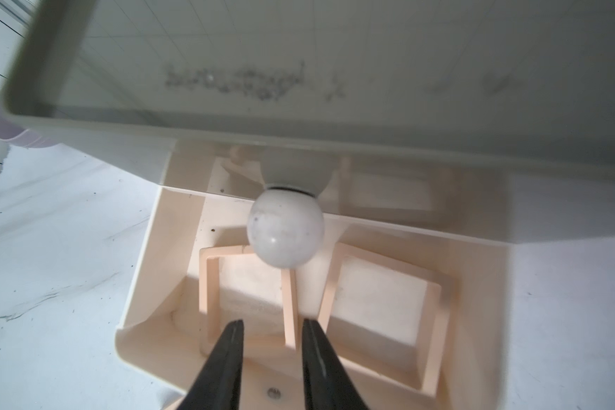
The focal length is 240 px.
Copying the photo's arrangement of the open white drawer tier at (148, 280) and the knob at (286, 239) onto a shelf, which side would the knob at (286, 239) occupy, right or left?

right

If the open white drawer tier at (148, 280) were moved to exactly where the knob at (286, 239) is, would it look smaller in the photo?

no

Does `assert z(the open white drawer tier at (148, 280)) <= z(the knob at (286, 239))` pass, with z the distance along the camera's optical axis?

no

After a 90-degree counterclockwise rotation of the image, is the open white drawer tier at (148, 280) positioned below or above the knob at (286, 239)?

below

